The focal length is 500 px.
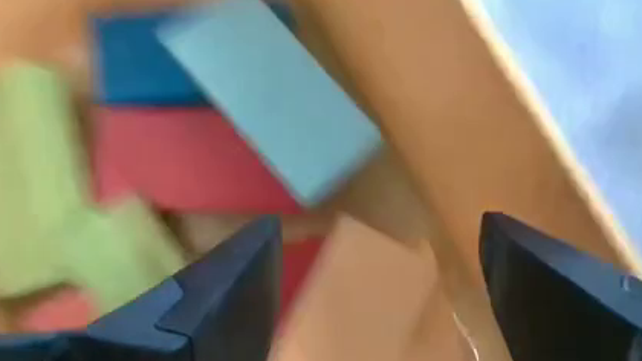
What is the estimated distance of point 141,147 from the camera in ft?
0.449

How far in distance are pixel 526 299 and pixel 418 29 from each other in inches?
2.58

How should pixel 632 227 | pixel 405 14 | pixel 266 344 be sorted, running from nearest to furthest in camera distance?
pixel 266 344 → pixel 405 14 → pixel 632 227

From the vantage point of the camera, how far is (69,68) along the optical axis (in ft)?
0.478

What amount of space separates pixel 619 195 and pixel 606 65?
0.045 metres

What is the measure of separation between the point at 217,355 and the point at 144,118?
86 millimetres

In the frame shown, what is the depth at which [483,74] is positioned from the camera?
10.7 centimetres

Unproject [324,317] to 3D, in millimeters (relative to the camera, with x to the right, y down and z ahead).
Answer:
(1, 33, 124)

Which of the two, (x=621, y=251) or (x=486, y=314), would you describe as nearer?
(x=621, y=251)

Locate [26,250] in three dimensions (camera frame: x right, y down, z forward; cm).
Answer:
(-7.6, 1.8, 13.2)

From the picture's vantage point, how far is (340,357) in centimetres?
12.3

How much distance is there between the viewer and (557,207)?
110mm

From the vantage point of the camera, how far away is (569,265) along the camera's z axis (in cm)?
7.7

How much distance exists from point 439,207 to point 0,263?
0.120 meters

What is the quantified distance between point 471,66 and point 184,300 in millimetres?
77

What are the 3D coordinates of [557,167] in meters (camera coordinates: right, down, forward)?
(0.050, -0.003, 0.104)

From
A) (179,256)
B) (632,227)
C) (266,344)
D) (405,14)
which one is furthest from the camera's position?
(632,227)

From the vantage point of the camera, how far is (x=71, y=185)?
0.132m

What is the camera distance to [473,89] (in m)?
0.112

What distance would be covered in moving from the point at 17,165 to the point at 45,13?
0.042 metres

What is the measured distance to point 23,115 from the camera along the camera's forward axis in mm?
133

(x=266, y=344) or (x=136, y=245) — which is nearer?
(x=266, y=344)

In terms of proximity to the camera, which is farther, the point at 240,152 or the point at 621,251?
the point at 240,152
